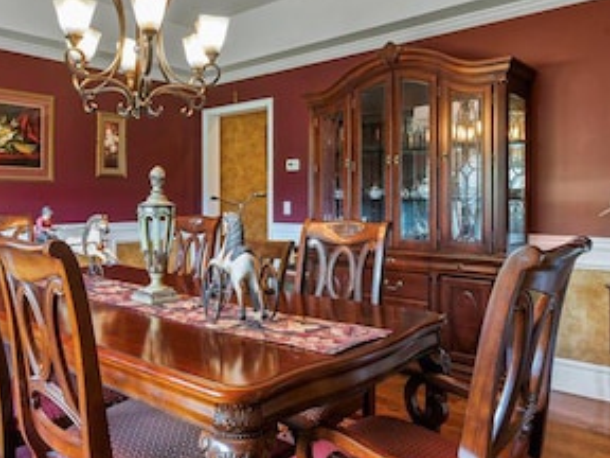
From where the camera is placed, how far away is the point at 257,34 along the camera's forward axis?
4620 mm

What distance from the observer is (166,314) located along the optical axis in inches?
70.5

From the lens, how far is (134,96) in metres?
2.36

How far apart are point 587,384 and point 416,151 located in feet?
5.49

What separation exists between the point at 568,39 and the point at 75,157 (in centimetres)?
371

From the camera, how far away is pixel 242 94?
5072 millimetres

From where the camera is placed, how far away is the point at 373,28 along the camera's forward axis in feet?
13.0

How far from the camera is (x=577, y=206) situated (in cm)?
347

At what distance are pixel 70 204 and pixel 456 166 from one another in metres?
3.06

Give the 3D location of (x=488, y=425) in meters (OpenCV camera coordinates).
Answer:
(0.35, 0.38, 1.15)

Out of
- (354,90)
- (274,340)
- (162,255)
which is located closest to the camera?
(274,340)

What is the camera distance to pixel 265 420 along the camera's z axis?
1182 millimetres

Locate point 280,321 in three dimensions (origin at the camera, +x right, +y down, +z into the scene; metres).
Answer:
(-0.09, 0.28, 1.73)

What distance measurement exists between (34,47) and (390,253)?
318 centimetres

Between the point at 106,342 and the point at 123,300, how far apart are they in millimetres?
606

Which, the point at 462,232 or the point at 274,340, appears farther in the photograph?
the point at 462,232

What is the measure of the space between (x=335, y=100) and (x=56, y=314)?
2.98 m

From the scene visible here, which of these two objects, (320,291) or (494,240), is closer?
(320,291)

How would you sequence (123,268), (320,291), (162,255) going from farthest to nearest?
(123,268), (320,291), (162,255)

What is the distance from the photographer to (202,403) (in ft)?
3.89

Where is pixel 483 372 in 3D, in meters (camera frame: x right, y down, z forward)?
(0.33, 0.27, 1.12)

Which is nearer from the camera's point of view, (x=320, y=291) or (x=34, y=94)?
(x=320, y=291)

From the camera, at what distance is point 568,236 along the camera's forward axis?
353cm
